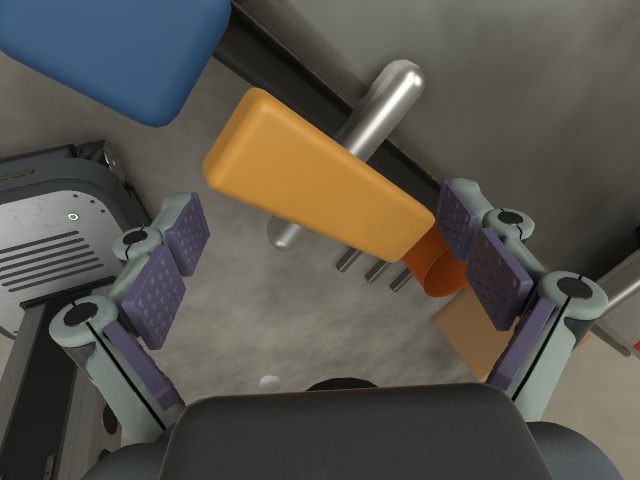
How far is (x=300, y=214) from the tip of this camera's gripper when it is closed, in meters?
0.05

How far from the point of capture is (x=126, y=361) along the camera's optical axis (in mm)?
74

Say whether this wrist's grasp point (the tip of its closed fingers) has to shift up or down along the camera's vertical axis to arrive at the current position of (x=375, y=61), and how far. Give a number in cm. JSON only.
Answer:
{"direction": "up", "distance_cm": 6.1}

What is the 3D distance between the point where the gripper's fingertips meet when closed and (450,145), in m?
0.09

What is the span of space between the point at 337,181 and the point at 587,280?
71 millimetres

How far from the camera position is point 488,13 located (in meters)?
0.14

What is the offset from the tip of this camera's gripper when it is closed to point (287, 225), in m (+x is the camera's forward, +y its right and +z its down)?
(0.010, -0.015, 0.006)

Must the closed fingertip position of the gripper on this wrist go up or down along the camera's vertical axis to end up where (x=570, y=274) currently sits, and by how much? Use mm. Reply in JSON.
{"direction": "down", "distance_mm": 22}

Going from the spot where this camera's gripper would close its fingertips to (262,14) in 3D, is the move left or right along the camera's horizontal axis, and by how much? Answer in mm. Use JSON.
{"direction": "left", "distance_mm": 21}

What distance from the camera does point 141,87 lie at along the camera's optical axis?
9.6 centimetres

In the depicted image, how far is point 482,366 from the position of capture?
194.7 centimetres

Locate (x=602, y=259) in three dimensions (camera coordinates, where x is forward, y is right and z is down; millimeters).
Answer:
(368, 318, 22)

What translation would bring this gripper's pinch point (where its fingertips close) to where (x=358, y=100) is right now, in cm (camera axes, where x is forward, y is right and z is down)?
(0.8, 1.7, -5.1)

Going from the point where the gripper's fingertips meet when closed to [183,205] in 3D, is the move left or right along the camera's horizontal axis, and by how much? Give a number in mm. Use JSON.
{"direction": "left", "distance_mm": 53}

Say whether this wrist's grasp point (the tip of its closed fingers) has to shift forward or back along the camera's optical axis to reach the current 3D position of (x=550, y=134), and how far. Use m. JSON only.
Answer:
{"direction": "forward", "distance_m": 0.063}

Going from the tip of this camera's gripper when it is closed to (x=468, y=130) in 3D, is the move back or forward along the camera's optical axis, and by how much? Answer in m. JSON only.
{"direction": "forward", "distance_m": 0.036}

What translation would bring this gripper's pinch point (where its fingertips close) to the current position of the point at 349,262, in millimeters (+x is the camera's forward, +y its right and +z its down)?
(1350, 134, 115)

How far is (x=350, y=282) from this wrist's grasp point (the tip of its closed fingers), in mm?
1560

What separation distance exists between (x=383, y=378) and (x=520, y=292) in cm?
284.2

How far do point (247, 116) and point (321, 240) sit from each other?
1.34m
